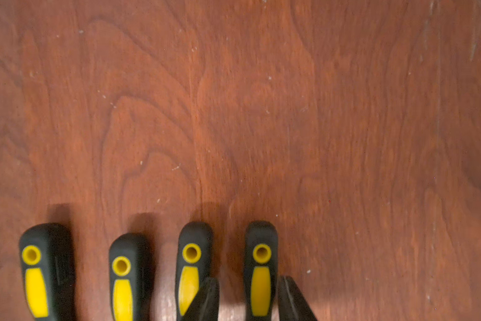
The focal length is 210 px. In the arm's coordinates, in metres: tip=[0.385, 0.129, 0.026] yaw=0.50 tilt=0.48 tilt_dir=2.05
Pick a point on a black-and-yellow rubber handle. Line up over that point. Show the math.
Black-and-yellow rubber handle: at (44, 243)
Going straight down, the gripper lands at: (253, 292)
Error right in the image: about -0.095 m
Error up in the image: about 0.019 m
Image right, in the arm's axes = (cos(yaw), sin(yaw)) = (cos(0.50), sin(0.50)) = (0.878, 0.479)
Image up, in the arm's axes = (-sin(yaw), cos(yaw)) = (-0.479, 0.878)
Move = error right * image right + error up * image up = -0.095 * (0.878, 0.479) + 0.019 * (-0.479, 0.878) = (-0.093, -0.029) m
Goal = tip + move = (0.385, 0.129) + (-0.093, -0.029) = (0.292, 0.100) m
Length of the move = sqrt((-0.093)^2 + (-0.029)^2) = 0.097 m
Already lined up (within 0.02 m)? 0.097 >= 0.02, so no
